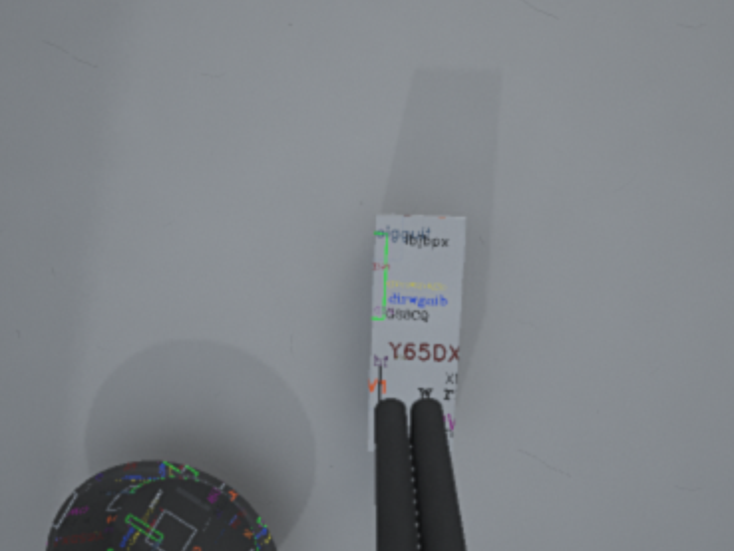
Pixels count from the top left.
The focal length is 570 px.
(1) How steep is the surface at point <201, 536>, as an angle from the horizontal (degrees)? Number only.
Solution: 0
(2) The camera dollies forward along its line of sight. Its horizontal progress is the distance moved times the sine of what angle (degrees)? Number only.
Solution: 8
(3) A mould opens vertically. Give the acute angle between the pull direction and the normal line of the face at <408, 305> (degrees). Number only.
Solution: 0
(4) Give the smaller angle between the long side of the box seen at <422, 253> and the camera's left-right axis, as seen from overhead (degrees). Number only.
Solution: 88
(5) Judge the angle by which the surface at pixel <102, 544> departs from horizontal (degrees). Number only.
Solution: 52
